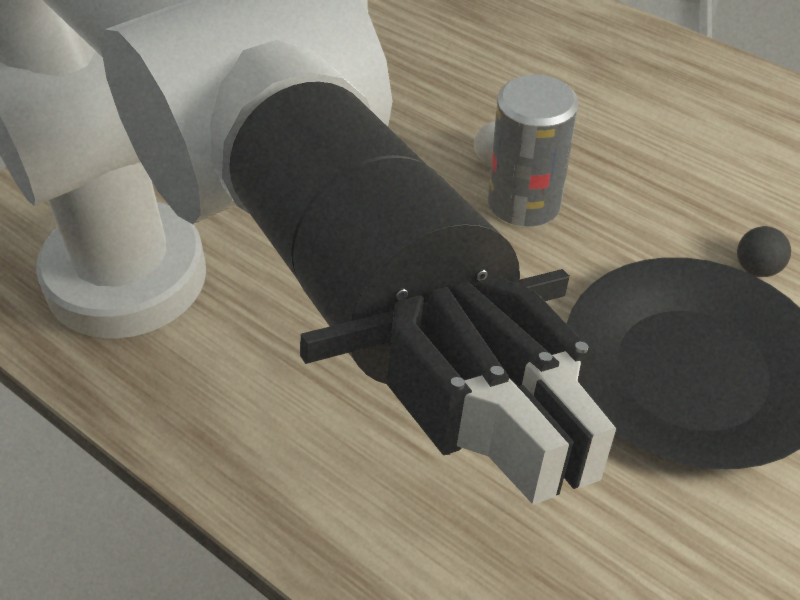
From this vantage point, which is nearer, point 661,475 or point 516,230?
point 661,475

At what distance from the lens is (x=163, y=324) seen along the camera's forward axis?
80.7cm

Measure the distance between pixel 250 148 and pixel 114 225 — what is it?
354 mm

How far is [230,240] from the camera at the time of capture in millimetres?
877

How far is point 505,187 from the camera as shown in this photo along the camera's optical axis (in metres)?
0.86

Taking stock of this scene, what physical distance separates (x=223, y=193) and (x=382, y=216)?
0.14 m

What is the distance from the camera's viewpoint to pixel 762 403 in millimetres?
760

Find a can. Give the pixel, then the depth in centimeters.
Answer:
(531, 149), 81.7 centimeters

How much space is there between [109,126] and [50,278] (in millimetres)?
179

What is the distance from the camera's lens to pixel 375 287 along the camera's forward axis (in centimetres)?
35.4

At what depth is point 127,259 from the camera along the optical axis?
0.78 meters

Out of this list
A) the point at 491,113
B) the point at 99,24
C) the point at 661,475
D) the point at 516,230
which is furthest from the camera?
the point at 491,113

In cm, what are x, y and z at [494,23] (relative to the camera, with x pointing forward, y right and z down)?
(109.7, 10.4, -30.3)

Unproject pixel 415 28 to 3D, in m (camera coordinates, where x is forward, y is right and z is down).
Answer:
(1.090, 0.017, -0.296)

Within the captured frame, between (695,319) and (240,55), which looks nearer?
(240,55)

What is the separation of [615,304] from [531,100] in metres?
0.18

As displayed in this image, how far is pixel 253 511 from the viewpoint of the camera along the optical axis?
70.3 cm

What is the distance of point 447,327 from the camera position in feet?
1.15
